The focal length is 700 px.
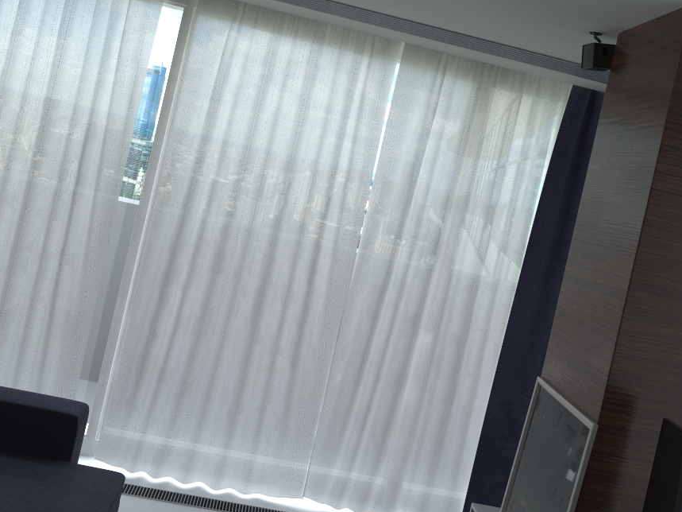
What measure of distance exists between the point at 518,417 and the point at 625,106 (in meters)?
2.08

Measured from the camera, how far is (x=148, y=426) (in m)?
3.85

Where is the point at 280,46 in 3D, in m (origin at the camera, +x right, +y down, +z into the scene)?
(-0.32, -1.11, 3.64)

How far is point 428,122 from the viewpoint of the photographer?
12.2ft

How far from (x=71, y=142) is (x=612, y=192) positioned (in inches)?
107

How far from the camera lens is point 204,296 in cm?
377

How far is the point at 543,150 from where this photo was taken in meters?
3.79

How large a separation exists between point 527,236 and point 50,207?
8.40ft

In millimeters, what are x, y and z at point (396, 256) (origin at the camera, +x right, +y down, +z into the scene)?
(302, 0, 3816)

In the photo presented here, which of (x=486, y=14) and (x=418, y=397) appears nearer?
(x=486, y=14)

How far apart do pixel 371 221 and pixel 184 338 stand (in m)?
1.18

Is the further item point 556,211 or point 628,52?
point 556,211

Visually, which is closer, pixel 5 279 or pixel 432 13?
pixel 432 13

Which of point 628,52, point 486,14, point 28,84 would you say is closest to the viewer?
point 628,52

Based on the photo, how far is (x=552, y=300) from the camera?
3.87m

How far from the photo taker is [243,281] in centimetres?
380

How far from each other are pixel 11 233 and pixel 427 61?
2396mm

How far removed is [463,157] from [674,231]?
66.6 inches

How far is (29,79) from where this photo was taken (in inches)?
142

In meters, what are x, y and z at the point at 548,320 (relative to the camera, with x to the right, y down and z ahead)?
(1.14, 0.35, 3.88)

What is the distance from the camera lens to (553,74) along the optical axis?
3576mm

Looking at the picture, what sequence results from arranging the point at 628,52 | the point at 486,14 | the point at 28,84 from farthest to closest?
1. the point at 28,84
2. the point at 486,14
3. the point at 628,52

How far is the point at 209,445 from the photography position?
3929 millimetres
